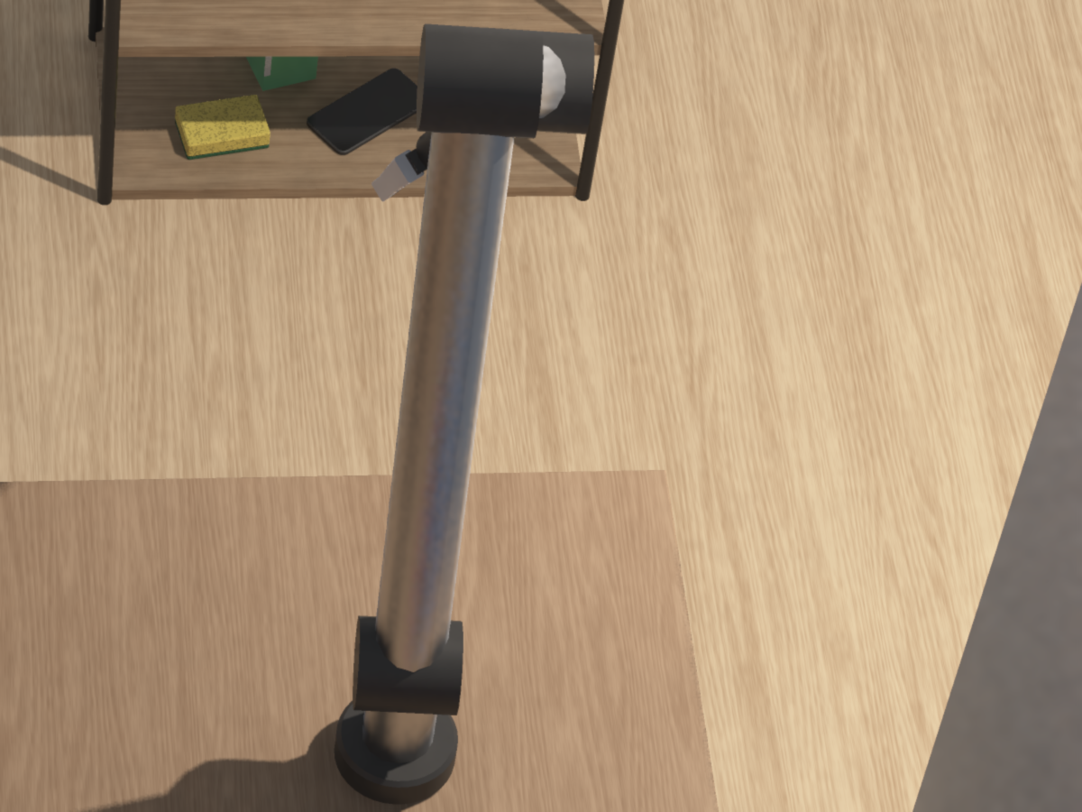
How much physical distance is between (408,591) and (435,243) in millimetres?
385

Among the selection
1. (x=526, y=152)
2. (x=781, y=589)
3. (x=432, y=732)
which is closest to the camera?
(x=432, y=732)

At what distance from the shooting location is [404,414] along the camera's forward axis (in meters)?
3.497

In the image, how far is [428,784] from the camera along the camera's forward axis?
3.783 metres

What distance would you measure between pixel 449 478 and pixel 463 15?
1.776 m

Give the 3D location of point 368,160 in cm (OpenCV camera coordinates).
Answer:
(-21.7, -30.9, 540.5)

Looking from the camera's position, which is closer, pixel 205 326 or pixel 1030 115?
pixel 205 326

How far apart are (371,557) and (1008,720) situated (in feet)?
2.239

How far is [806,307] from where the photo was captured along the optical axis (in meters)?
5.355

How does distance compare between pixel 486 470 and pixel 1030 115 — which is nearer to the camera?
pixel 486 470

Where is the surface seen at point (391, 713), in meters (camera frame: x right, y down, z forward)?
(-0.130, 0.266, 3.725)

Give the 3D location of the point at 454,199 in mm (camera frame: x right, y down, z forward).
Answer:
(-67, -159, 3316)

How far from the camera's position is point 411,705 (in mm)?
3696

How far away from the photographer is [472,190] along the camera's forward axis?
3.308 m

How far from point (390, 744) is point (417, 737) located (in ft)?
0.081

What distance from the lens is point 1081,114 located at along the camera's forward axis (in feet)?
18.419

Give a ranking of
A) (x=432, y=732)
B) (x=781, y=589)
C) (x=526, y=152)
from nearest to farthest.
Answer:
(x=432, y=732) → (x=781, y=589) → (x=526, y=152)

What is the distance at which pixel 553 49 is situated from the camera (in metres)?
3.490

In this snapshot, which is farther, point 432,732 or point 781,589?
point 781,589

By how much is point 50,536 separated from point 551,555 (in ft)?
1.517

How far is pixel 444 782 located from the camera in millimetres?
3809

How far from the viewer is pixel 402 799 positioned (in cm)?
378.8

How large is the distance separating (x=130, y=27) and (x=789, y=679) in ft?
3.639
